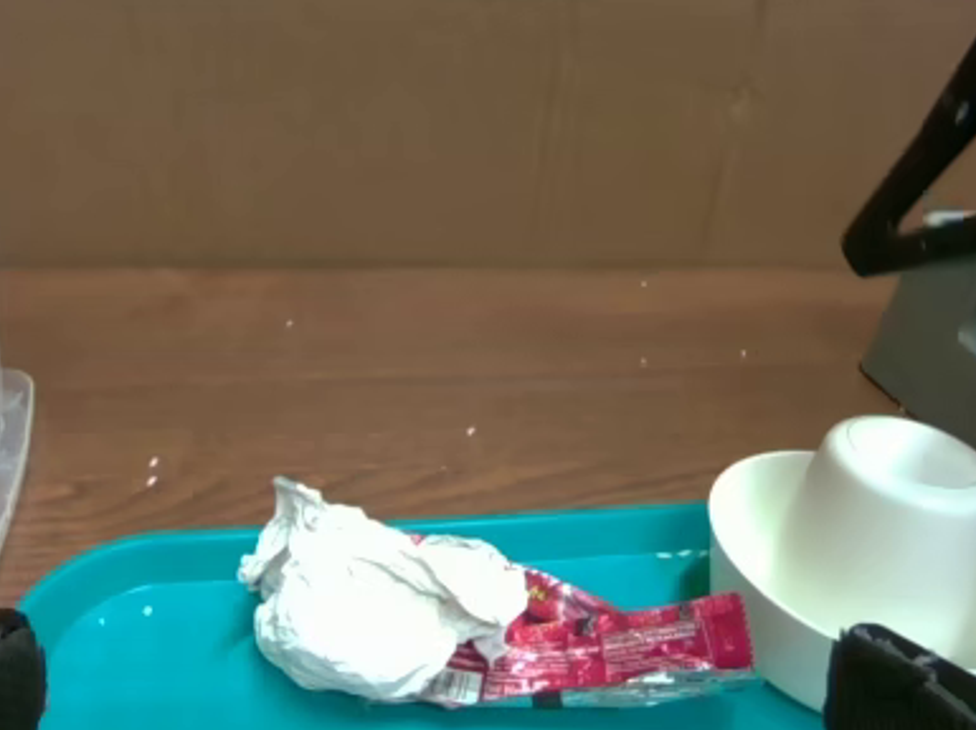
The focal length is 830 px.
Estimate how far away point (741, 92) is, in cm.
59.8
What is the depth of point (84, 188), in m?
0.56
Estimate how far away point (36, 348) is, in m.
0.48
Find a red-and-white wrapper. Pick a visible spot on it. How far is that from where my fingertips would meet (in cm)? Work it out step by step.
Where the fingertips would meet: at (430, 657), depth ≈ 9.5 cm
Red-and-white wrapper: at (597, 655), depth ≈ 28.0 cm
Ahead = object depth − fingertip depth = 28.0 − 9.5 = 18.5 cm
Right of the fingertips ≈ 5.5 cm
Down from the fingertips ≈ 6.5 cm
Straight-line distance = √(ahead² + right² + down²) = √(18.5² + 5.5² + 6.5²) = 20.4 cm
